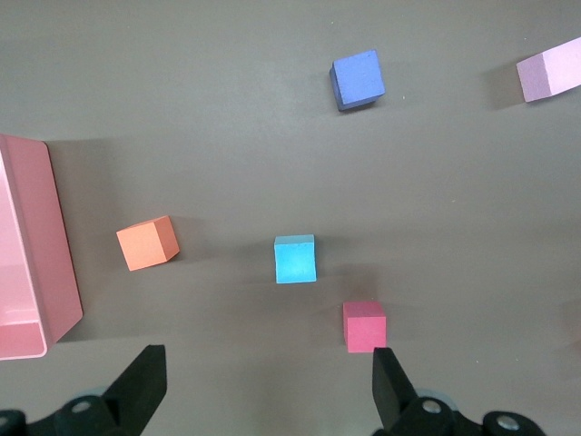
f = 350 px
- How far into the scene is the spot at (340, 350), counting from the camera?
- Estimated at 0.603 m.
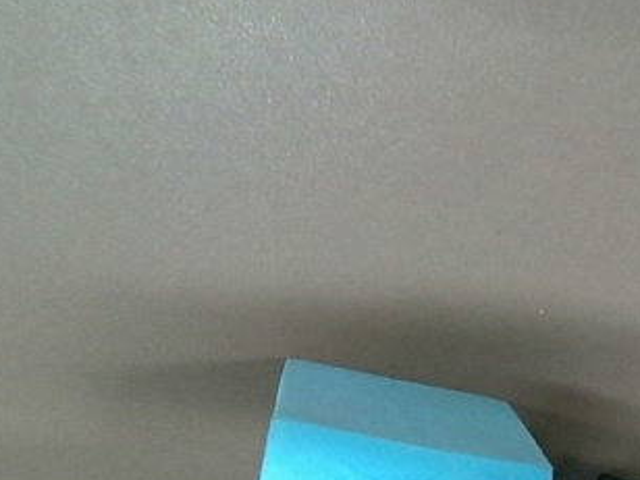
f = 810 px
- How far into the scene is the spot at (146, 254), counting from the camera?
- Estimated at 0.219 m.
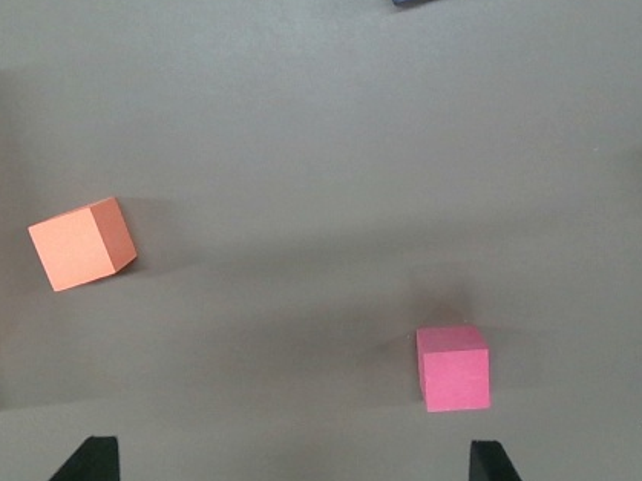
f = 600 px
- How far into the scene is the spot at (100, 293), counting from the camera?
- Estimated at 0.594 m.
